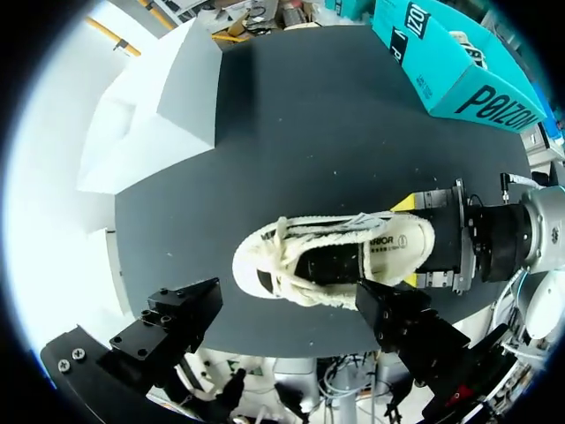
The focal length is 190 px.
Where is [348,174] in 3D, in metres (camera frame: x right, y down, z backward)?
(0.085, -0.059, -0.247)

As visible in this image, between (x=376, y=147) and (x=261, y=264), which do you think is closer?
(x=261, y=264)

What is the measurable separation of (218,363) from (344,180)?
1.614 m

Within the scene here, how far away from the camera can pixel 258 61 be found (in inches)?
11.00

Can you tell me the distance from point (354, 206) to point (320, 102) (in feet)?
0.572

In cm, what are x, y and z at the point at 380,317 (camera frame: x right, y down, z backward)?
(4.3, 4.7, -7.0)

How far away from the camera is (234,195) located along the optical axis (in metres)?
0.278

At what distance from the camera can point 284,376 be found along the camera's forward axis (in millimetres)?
682

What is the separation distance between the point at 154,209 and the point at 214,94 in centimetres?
26.1

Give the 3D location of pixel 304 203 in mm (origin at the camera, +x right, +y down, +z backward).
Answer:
(23, -18, -258)

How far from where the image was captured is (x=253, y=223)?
0.271 m

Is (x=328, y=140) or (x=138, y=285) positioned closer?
(x=328, y=140)

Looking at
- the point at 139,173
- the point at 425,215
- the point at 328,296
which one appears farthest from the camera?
the point at 139,173

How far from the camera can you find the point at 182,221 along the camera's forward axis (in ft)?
0.978

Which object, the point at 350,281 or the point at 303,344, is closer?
the point at 350,281

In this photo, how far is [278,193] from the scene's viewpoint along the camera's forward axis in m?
0.265

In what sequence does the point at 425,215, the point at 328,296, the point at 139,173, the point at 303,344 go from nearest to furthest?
the point at 328,296 < the point at 425,215 < the point at 303,344 < the point at 139,173

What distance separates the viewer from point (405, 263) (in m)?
0.197

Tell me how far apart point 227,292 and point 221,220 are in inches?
4.70

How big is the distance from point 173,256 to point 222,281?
118 mm

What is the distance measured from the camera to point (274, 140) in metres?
0.268

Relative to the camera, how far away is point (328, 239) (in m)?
0.170

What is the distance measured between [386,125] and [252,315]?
0.369 meters
